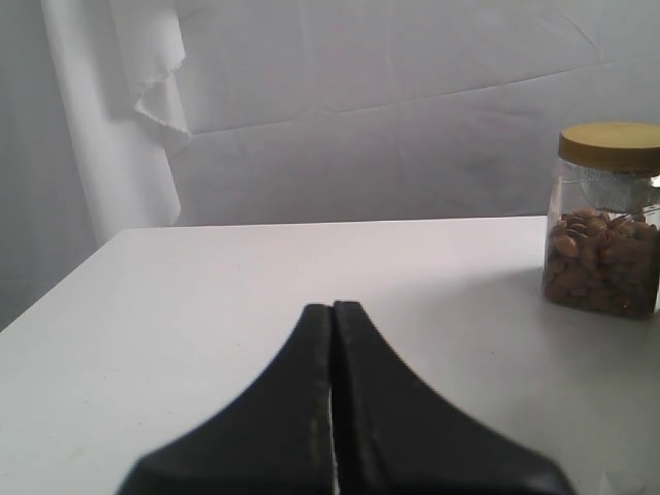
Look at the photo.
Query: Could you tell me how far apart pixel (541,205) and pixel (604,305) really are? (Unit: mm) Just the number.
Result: 461
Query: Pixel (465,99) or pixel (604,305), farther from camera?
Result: pixel (465,99)
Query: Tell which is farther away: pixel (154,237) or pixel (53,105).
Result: pixel (53,105)
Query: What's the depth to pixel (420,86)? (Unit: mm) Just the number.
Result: 801
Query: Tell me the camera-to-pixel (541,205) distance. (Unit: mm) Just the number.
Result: 868
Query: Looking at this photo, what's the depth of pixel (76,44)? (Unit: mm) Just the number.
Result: 733
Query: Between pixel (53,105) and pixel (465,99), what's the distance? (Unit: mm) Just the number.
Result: 648
